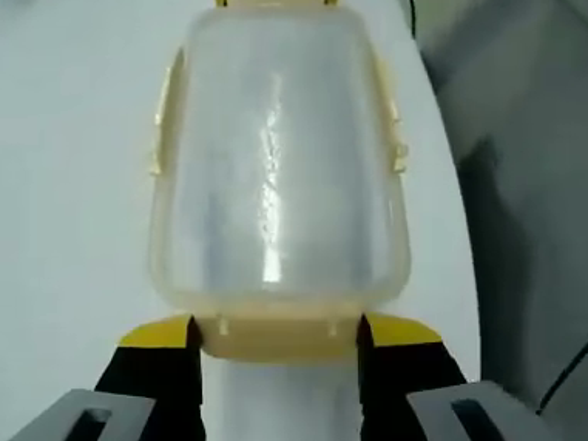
<question>If you measured from the camera, would the spot at pixel (377,2) or the yellow latch seen at (278,336) be closer?</question>
<answer>yellow latch seen at (278,336)</answer>
<question>Report the depth value at the white desk seen at (22,195). I need it in inches.</question>
<answer>9.4</answer>
<question>So how far away from us is the spot at pixel (42,142) in this picture (inches)?</question>
<answer>10.1</answer>
<question>Guess how far the spot at pixel (42,393) is from the lens. I need it in inches.</question>
<answer>7.4</answer>
<question>Distance of the spot at pixel (514,142) from the lens (inches)?</question>
<answer>9.4</answer>
